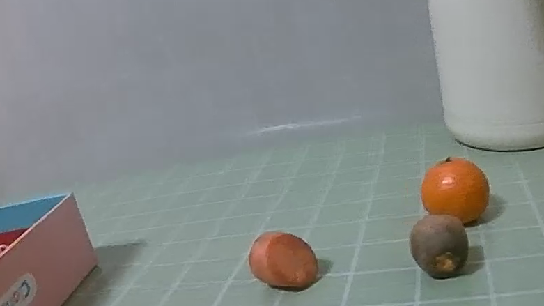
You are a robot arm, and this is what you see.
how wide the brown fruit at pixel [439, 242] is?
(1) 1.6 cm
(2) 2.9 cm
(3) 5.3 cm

2

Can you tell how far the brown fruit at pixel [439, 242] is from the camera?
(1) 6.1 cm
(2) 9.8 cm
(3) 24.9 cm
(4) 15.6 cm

3

